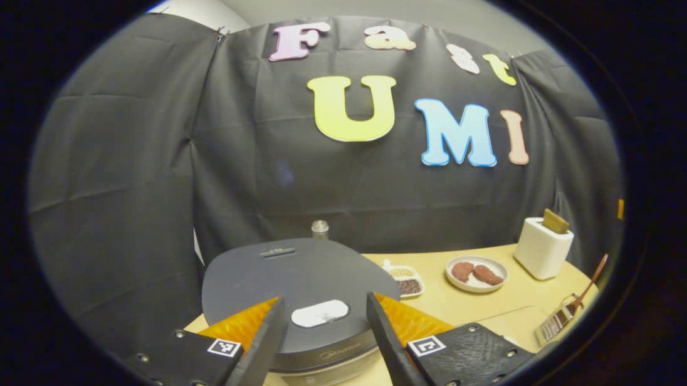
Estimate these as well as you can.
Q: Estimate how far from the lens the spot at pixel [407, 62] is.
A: 701 mm
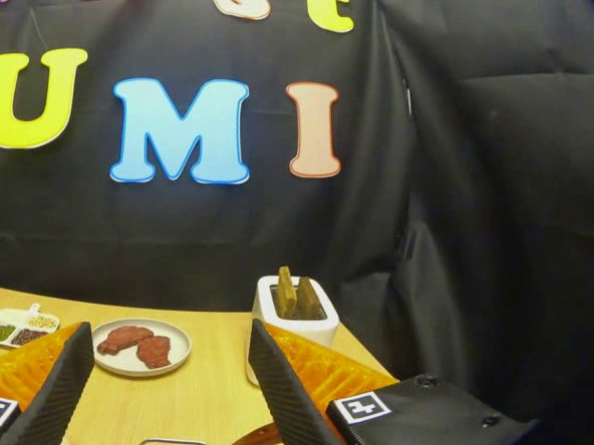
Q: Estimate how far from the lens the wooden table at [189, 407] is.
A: 415 mm
